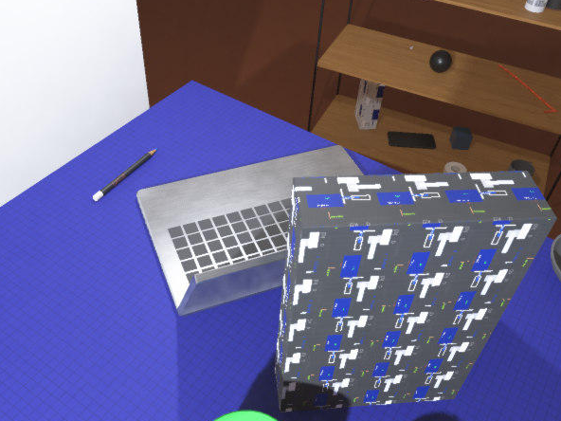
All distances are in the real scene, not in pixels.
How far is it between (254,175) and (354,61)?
3.625ft

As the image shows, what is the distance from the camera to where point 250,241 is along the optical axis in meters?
0.705

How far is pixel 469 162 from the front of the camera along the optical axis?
6.251 ft

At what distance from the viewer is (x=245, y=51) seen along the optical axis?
2.346 meters

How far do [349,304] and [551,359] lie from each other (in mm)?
312

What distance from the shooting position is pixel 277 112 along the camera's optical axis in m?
2.058

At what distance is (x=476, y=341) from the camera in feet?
1.664

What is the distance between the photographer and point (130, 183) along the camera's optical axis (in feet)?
2.572

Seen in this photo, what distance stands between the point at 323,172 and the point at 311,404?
34.8 cm

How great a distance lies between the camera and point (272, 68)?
226.5 cm

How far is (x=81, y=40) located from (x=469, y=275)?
2.349ft

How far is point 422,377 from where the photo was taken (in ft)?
1.785

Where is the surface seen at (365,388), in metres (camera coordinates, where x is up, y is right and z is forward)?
(-0.169, 0.081, 0.547)

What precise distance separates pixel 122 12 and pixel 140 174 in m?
0.317

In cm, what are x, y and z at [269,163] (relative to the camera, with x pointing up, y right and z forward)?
(6.6, -1.5, 81.2)

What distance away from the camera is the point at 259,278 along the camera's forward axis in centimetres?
54.3

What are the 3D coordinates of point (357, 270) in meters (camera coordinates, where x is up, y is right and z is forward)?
(-0.044, 0.056, 0.417)

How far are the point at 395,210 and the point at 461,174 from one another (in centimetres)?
6.8
